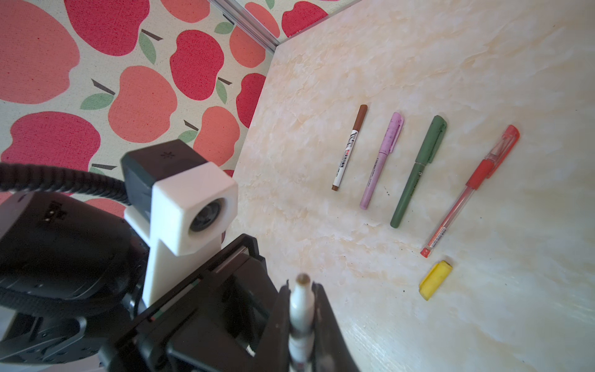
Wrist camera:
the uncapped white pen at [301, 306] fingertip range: 2.2 cm
